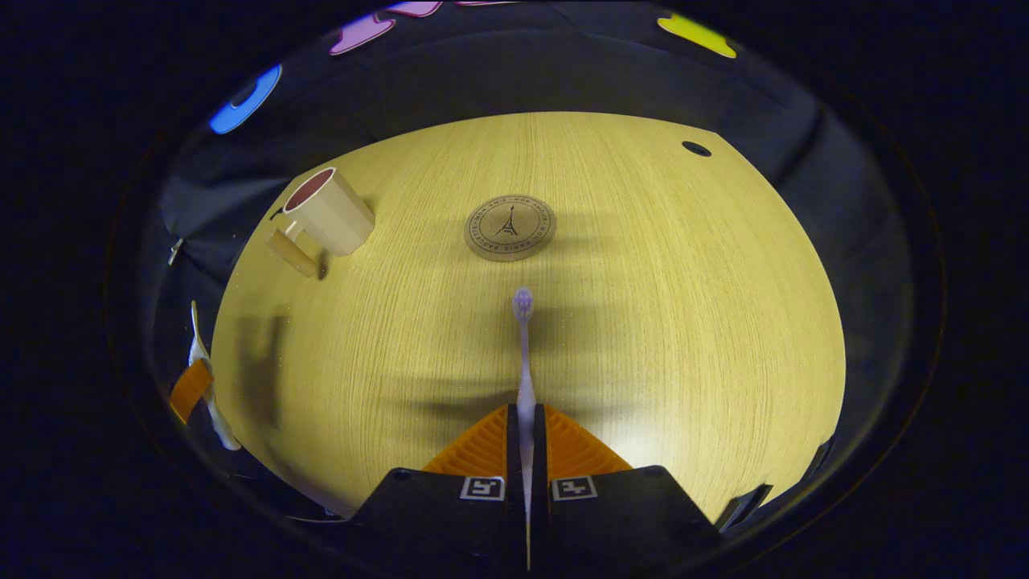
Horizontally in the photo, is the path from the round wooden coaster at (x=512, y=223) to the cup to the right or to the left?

left

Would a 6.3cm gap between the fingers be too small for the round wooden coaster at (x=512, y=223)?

yes

